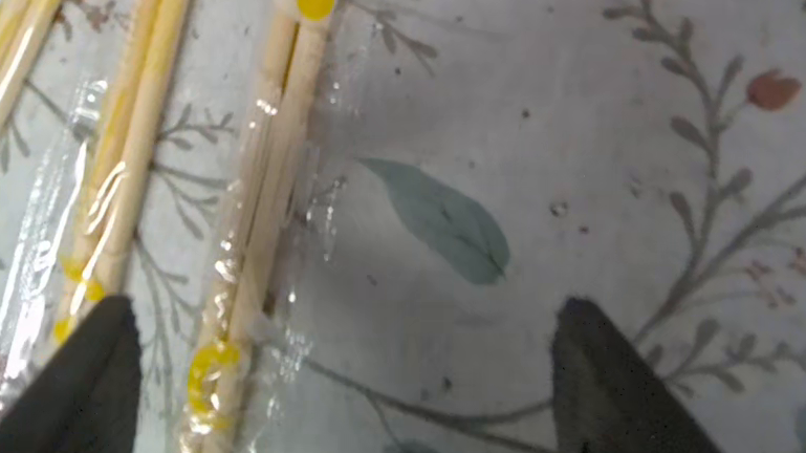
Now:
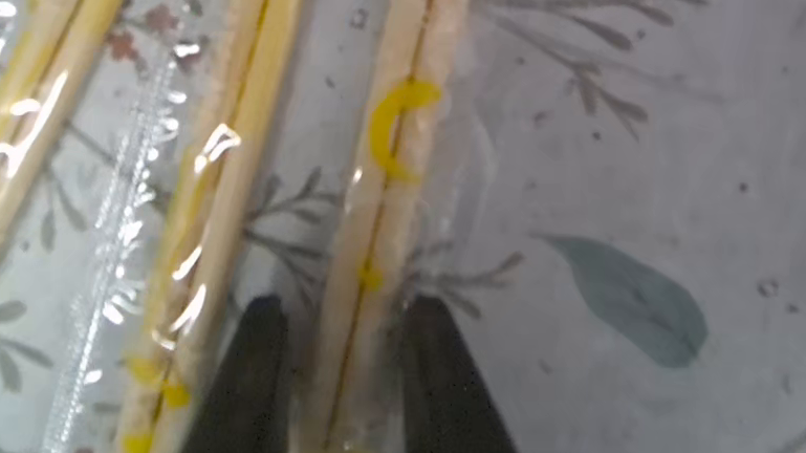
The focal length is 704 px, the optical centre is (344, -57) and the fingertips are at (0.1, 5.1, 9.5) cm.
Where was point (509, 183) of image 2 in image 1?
[335, 115]
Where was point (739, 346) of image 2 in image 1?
[540, 265]
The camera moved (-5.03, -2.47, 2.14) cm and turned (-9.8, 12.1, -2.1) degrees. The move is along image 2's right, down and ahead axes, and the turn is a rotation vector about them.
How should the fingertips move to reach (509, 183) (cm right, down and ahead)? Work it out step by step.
Same point in image 1: (335, 115)
Lens distortion: small
With the camera's turn undone = (335, 115) rotated by (9.8, -12.1, 2.1) degrees = (181, -9)
Disparity in x = 181 - 509 = -328 px
Pixels from centre = 181 - 344 = -163 px
Depth = (focal length * move right - pixels from centre * move ahead) / disparity = (704 * (-5.03) - (-163) * 2.14) / (-328) = (-3541.12 - (-348.82)) / (-328) = -3192.3 / (-328) = 9.7 cm
Right of the camera: about 2.3 cm
Down from the camera: about 3.1 cm
Offset = (right, down, depth) - fingertips = (2.3, 3.1, 9.7) - (0.1, 5.1, 9.5) = (2.2, -2.0, 0.2) cm
Between the fingers? maybe
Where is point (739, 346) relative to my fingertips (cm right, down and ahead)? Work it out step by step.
Same point in image 1: (540, 265)
Lens distortion: small
With the camera's turn undone = (540, 265) rotated by (9.8, -12.1, 2.1) degrees = (371, 124)
Disparity in x = 371 - 739 = -368 px
Pixels from centre = 371 - 344 = 27 px
Depth = (focal length * move right - pixels from centre * move ahead) / disparity = (704 * (-5.03) - 27 * 2.14) / (-368) = (-3541.12 - 57.78) / (-368) = -3598.9 / (-368) = 9.8 cm
Right of the camera: about 5.5 cm
Down from the camera: about 5.2 cm
Offset = (right, down, depth) - fingertips = (5.5, 5.2, 9.8) - (0.1, 5.1, 9.5) = (5.4, 0.1, 0.3) cm
Between the fingers? no
